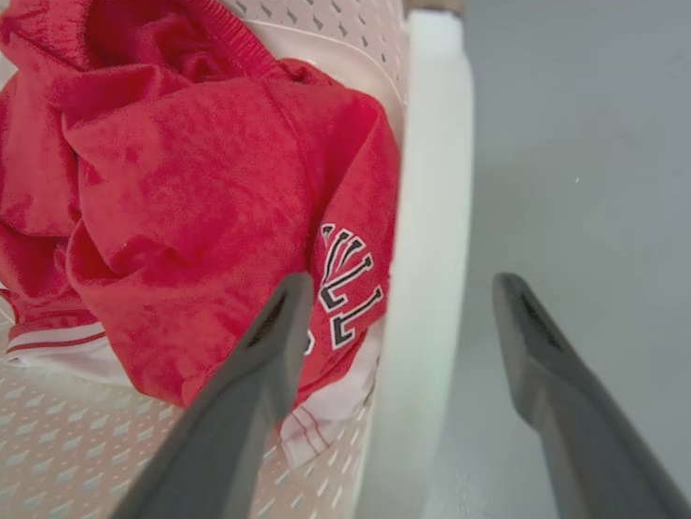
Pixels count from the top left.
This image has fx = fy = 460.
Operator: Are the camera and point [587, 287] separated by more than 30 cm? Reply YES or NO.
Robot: NO
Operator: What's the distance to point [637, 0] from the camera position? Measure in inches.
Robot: I'd estimate 6.8 in.
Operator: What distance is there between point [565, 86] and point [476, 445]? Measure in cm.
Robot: roughly 17.0 cm
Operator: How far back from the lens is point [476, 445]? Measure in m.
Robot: Somewhere near 0.218 m.
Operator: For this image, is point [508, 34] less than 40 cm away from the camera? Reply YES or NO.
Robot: YES
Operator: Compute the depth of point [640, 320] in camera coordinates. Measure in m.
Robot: 0.189 m from the camera.
